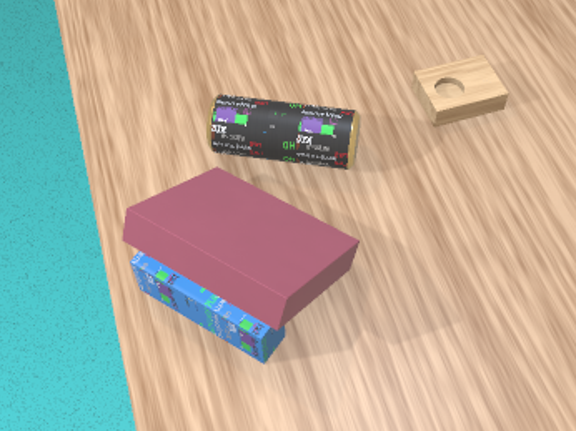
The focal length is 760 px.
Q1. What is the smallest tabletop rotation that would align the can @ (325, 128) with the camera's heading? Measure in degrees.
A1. 77

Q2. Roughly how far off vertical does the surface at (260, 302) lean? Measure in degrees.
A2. 28

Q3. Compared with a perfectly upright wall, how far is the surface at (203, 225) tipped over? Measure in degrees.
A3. 62

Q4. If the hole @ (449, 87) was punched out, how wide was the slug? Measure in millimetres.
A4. 28

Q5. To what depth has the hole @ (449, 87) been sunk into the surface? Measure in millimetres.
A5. 7

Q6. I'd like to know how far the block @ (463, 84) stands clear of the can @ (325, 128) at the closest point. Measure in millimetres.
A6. 75

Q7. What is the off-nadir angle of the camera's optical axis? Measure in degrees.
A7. 37

